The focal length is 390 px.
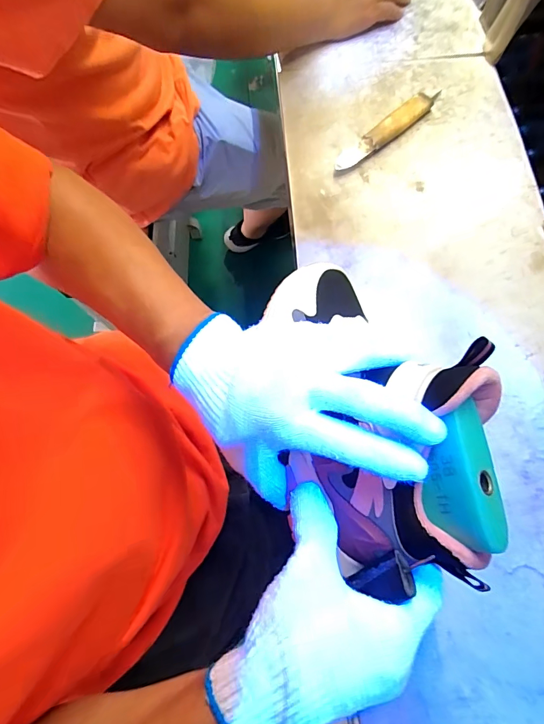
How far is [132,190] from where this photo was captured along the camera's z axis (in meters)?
0.663

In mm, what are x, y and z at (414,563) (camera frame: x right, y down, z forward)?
(92, 130, 254)

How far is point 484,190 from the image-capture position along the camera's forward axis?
452mm

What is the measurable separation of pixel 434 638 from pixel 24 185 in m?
0.471

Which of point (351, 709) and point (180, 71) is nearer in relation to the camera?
point (351, 709)

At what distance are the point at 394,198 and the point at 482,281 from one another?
141 mm

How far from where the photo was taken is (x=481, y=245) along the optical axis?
1.406 ft

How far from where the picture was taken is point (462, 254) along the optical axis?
0.427m

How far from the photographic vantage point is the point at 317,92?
1.668 feet

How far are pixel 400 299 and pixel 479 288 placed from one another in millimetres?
90

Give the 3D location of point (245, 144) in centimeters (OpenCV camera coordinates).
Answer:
(-4.8, -40.3, 70.8)

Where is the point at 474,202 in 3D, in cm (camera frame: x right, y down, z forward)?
(24.2, -19.1, 44.8)

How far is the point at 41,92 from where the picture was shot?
45.3 centimetres

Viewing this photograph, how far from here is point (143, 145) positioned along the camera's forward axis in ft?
2.013

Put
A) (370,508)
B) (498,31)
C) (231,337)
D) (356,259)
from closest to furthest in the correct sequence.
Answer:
(370,508)
(231,337)
(356,259)
(498,31)

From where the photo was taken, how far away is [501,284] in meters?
0.417

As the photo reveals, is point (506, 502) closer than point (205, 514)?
Yes

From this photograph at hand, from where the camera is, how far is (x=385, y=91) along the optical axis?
504 mm

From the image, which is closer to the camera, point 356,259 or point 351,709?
point 351,709

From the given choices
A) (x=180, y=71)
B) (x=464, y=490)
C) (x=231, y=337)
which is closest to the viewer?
(x=464, y=490)

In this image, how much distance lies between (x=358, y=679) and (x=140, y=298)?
0.942ft

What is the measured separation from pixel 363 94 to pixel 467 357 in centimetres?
43.8

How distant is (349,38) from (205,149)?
279 mm
